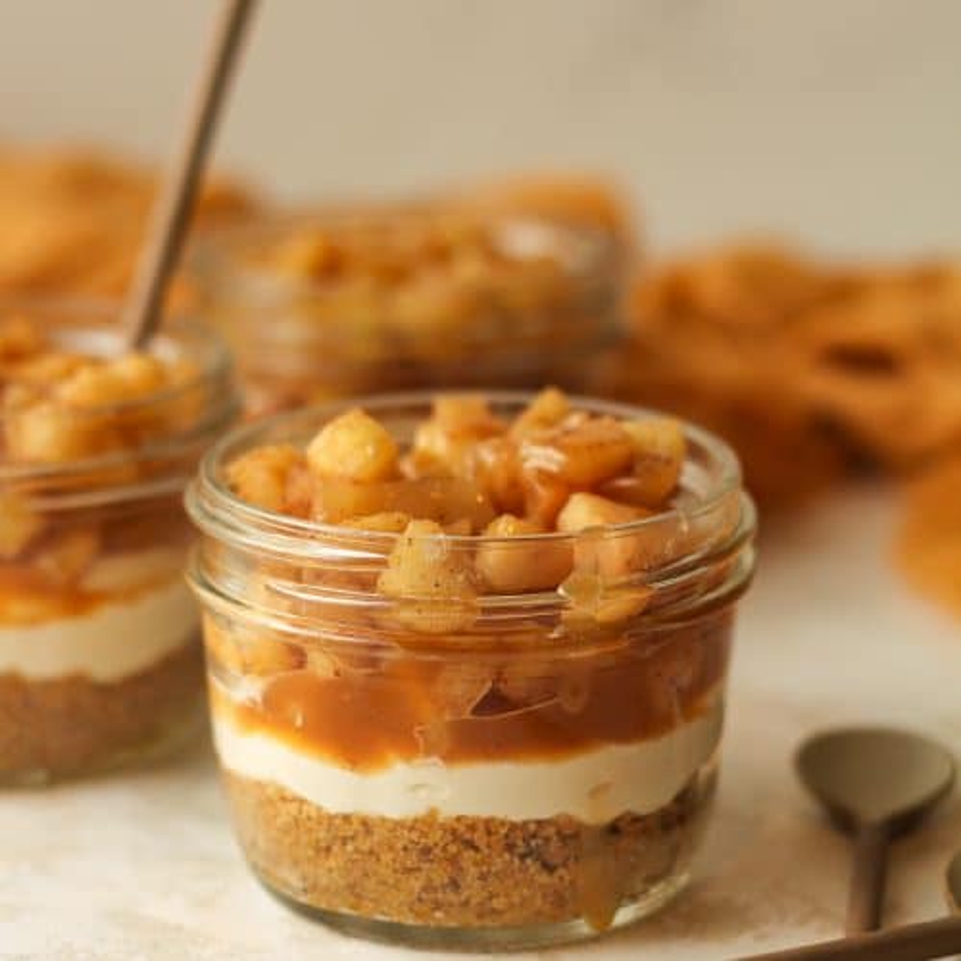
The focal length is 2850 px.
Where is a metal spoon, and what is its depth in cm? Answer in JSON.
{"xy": [873, 798], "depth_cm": 46.9}
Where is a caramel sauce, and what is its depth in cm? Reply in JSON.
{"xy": [489, 704], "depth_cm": 41.6}
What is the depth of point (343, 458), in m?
0.435
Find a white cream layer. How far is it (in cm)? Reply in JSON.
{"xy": [487, 781], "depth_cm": 41.8}
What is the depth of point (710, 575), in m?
0.432
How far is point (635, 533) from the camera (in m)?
0.419
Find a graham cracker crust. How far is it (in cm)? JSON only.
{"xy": [462, 860], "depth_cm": 42.2}
